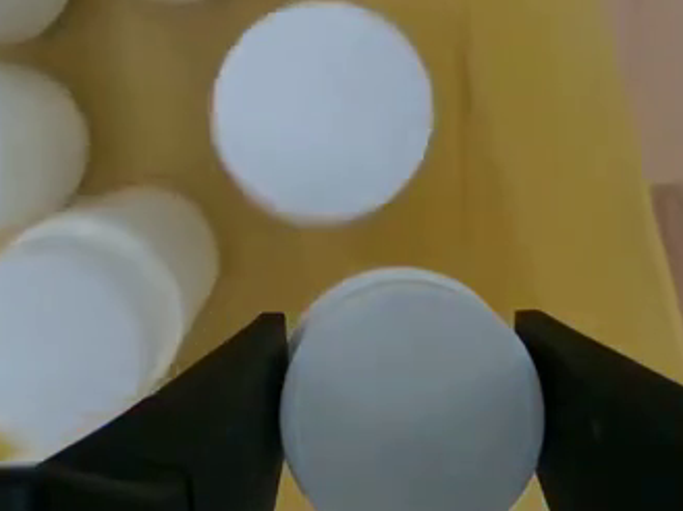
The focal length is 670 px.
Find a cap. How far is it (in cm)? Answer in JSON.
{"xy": [322, 88], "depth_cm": 10.8}
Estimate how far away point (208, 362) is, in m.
0.086
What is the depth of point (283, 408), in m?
0.090
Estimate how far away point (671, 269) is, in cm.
19.2
